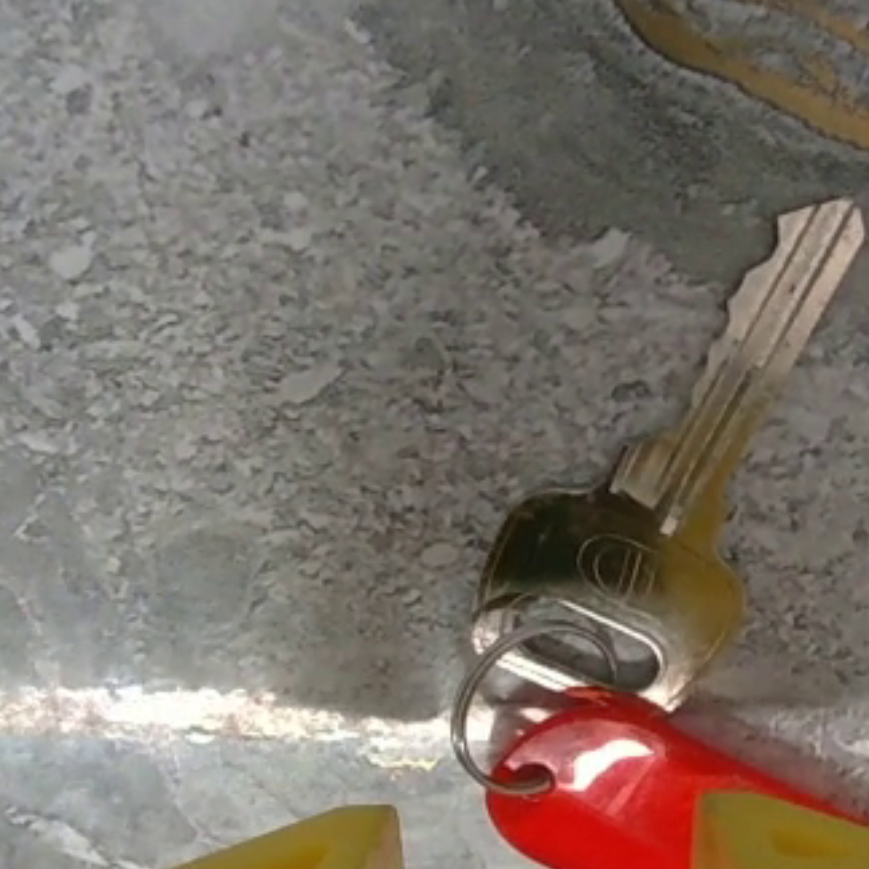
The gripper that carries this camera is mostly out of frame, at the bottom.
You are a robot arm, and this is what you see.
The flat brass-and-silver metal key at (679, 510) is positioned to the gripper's right.
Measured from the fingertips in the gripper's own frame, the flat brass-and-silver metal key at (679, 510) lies 1.3 cm right, 2.5 cm up and 1.8 cm forward.
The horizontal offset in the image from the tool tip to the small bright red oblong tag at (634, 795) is 0.9 cm right.
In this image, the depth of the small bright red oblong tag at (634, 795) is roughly 10.6 cm.
